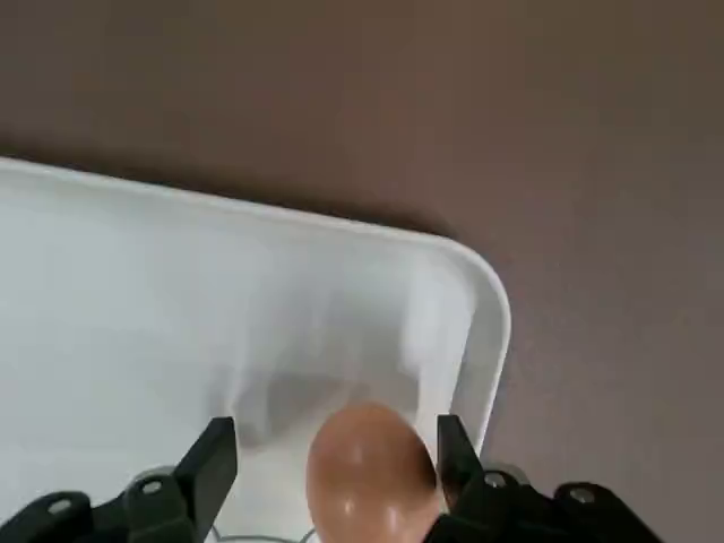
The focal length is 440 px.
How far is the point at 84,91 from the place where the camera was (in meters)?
0.137

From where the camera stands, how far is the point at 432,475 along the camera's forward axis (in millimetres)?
141

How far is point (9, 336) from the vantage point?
14.4 centimetres

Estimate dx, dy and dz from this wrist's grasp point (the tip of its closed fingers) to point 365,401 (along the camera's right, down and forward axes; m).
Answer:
(0.009, -0.007, 0.009)

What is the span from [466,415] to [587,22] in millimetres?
149

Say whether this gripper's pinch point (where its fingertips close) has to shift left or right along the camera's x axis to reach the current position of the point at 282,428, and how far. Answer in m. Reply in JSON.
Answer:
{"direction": "left", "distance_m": 0.022}

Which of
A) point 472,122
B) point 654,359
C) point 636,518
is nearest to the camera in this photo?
point 636,518

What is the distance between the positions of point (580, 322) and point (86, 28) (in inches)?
7.86

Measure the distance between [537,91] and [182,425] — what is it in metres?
0.175

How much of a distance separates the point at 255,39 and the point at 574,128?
0.379 ft

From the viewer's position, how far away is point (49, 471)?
15.4cm

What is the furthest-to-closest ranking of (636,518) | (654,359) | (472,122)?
1. (654,359)
2. (472,122)
3. (636,518)

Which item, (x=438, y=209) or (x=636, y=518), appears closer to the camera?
(x=636, y=518)

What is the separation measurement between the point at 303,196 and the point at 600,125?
11.1cm

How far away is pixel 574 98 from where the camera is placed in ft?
0.514

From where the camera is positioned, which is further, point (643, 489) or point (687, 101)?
point (643, 489)

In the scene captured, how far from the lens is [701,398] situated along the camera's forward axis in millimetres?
186

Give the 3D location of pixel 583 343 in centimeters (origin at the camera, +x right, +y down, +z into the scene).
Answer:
(8.8, 2.8, 17.4)

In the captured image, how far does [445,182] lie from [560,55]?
60 mm

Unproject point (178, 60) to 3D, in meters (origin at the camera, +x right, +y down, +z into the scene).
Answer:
(-0.059, -0.068, 0.138)

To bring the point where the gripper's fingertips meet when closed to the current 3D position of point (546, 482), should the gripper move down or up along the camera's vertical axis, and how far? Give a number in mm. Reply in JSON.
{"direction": "down", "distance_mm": 34}

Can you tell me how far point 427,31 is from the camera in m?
0.146

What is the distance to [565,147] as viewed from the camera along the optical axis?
160 mm

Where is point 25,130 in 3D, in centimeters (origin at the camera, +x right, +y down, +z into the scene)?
(-10.6, -4.5, 13.6)

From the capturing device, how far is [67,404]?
151 millimetres

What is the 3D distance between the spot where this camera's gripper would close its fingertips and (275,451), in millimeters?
29
